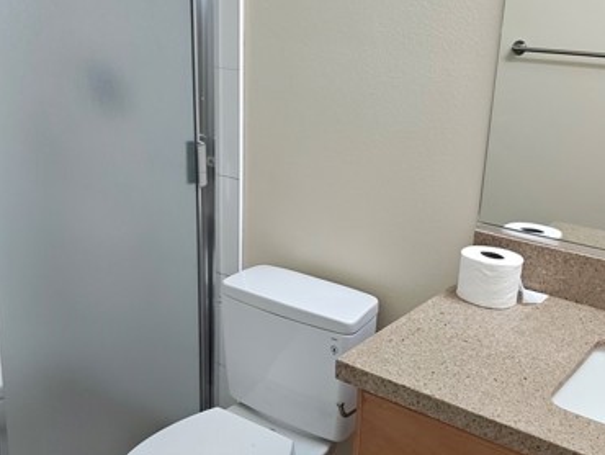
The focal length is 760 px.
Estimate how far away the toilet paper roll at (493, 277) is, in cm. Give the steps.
Edges: (456, 278), (521, 278)
Actual span ~ 13.7 cm
Span in pixels = 521 - 456 = 65 px
Depth = focal length * actual span / span in pixels = 760 * 13.7 / 65 = 160.2 cm
